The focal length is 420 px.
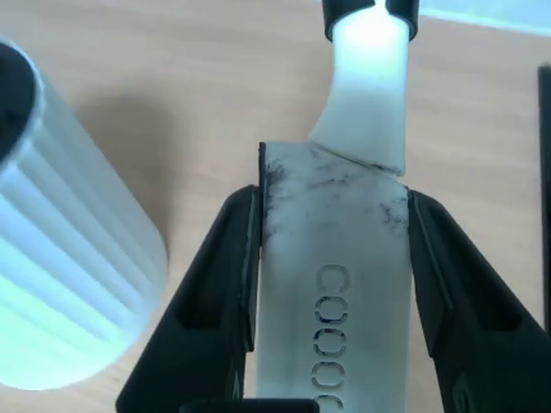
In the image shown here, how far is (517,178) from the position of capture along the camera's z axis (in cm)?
42.3

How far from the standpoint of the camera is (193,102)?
51.7 centimetres

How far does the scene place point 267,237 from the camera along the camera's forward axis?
117mm

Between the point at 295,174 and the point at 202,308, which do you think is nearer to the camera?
the point at 202,308

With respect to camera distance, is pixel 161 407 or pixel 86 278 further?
pixel 86 278

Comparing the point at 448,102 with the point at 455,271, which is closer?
the point at 455,271

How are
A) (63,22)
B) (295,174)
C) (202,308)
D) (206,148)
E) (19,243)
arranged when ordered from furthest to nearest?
1. (63,22)
2. (206,148)
3. (19,243)
4. (295,174)
5. (202,308)

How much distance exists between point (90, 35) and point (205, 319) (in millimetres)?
635

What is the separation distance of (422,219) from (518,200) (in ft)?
1.199

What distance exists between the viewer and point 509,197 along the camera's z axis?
41.2cm

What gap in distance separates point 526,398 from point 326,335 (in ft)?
0.177

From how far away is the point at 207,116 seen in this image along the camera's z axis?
0.502m

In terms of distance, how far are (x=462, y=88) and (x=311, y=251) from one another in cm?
45.9

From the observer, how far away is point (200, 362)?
0.073 metres

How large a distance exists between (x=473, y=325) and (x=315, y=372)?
0.157 feet

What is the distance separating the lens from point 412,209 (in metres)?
0.115

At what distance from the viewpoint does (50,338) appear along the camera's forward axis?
0.868 ft

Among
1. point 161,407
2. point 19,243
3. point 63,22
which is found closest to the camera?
point 161,407

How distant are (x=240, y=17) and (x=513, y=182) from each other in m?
0.412

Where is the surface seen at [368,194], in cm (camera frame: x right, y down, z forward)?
(2.6, -0.3, 11.6)

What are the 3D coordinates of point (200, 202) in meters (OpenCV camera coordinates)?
(-0.078, -0.004, 0.448)

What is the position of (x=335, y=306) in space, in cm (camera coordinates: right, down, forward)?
(1.6, 2.7, 11.1)

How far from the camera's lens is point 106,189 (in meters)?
0.270
